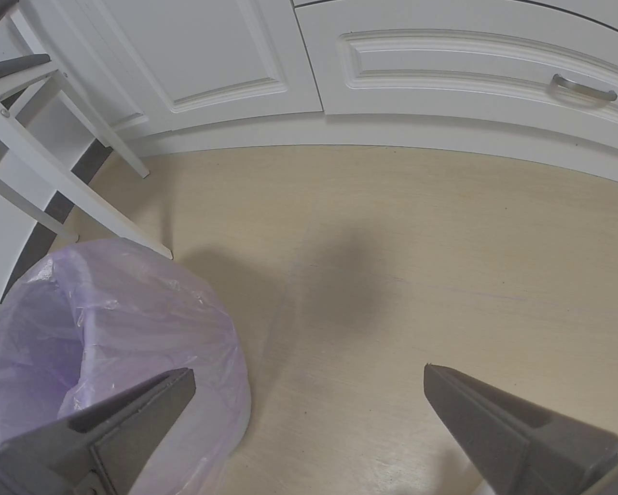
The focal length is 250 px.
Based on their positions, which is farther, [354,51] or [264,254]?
[264,254]

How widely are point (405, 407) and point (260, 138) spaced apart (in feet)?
1.725

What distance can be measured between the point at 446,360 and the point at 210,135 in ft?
2.025

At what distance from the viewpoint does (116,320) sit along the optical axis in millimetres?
121

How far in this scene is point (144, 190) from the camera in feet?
1.937

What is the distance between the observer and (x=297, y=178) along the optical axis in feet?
1.463

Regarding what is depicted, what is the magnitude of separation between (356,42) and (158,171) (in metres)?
0.597

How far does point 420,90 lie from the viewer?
0.301 m

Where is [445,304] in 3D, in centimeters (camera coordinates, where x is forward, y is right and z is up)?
(28.0, 16.7, -7.0)

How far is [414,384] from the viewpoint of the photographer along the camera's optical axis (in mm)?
251

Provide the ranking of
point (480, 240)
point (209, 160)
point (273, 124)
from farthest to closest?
point (209, 160) > point (273, 124) > point (480, 240)

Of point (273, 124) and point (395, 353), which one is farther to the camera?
point (273, 124)

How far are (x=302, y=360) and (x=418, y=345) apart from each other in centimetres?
14.4

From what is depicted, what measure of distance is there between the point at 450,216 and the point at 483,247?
0.216 ft

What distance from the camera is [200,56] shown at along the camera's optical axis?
34.0 centimetres

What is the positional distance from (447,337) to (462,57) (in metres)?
0.345

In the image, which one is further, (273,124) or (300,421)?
(273,124)

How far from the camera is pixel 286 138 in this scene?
18.80 inches

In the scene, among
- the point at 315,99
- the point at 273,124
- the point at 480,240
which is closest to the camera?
the point at 480,240

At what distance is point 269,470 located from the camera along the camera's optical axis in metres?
0.237

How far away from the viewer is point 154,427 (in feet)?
0.194

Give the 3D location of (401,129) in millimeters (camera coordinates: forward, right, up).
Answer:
(378, 154, 194)

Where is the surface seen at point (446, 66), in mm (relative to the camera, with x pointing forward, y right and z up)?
(258, 180, 234)
